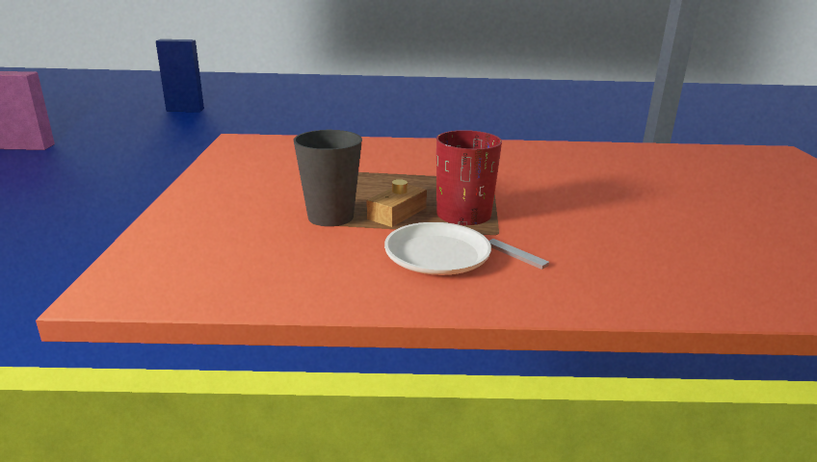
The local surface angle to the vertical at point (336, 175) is 7 degrees.
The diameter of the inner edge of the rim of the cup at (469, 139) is 85 millimetres.
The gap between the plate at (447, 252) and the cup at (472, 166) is 29 millimetres.
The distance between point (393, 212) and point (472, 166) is 124 millimetres.
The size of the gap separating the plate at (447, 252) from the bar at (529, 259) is 8 millimetres.
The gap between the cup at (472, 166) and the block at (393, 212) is 17 millimetres.
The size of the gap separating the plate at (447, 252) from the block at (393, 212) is 32 millimetres.
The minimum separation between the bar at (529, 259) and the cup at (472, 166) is 55 millimetres.
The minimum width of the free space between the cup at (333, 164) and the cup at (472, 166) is 102 millimetres.
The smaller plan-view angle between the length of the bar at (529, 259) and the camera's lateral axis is 46 degrees.
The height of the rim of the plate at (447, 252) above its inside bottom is 13 millimetres.
